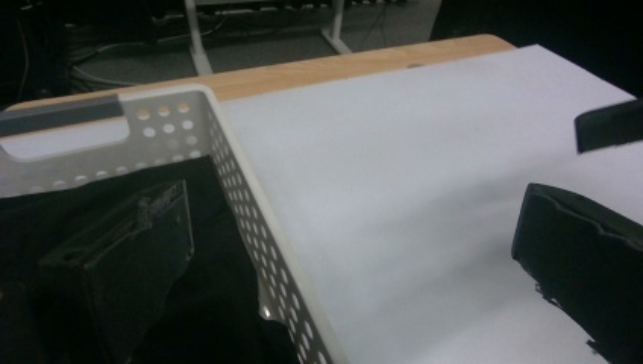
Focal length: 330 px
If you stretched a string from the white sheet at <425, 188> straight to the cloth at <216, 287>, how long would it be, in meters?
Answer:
They're about 0.211 meters apart.
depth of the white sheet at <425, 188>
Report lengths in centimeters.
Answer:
The camera is 32.2 centimeters from the white sheet at <425, 188>.
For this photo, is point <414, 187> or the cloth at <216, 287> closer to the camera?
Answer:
The cloth at <216, 287>, it seems.
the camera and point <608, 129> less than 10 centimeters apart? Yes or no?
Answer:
no
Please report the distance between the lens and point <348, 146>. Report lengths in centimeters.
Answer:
35.4 centimeters, roughly.
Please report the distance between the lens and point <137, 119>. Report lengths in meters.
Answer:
0.252 meters, roughly.
